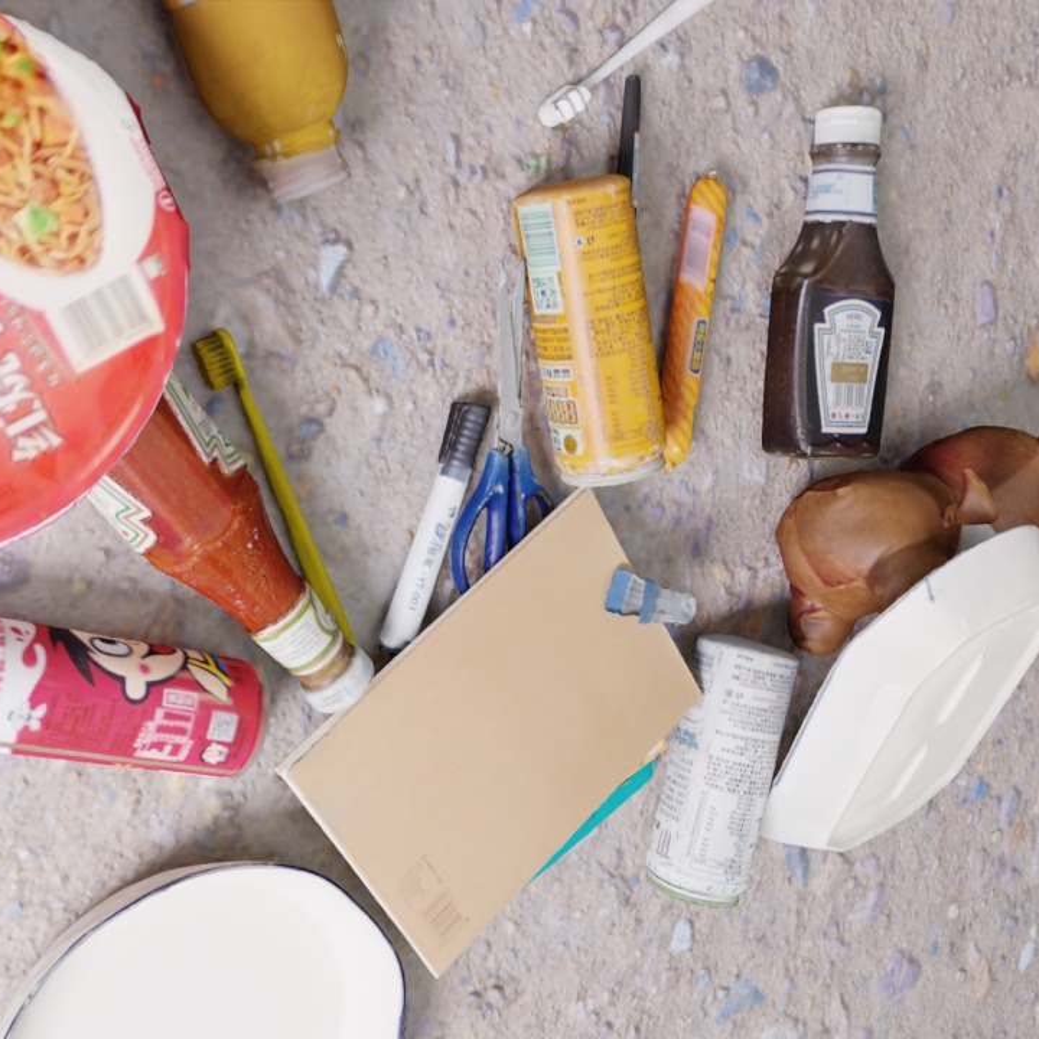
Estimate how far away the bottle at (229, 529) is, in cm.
56.5
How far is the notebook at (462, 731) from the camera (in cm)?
66.2
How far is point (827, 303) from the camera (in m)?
0.730
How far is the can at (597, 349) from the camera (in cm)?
65.6
